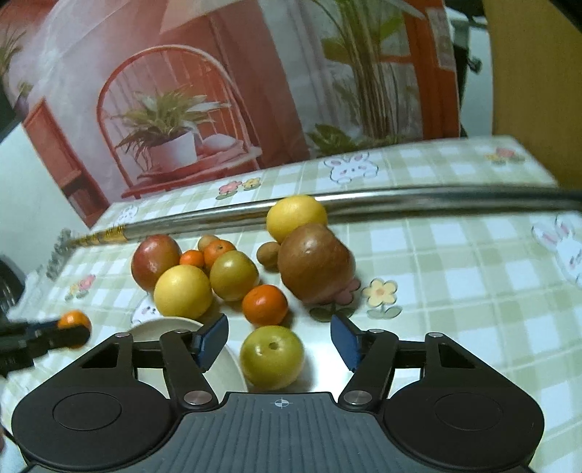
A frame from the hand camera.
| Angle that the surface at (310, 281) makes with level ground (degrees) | 65 |
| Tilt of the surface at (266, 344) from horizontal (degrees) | 9 |
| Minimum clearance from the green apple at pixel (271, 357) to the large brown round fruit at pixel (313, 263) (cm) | 3.3 |
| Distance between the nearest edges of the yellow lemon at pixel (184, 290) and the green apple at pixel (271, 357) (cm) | 7.5 |
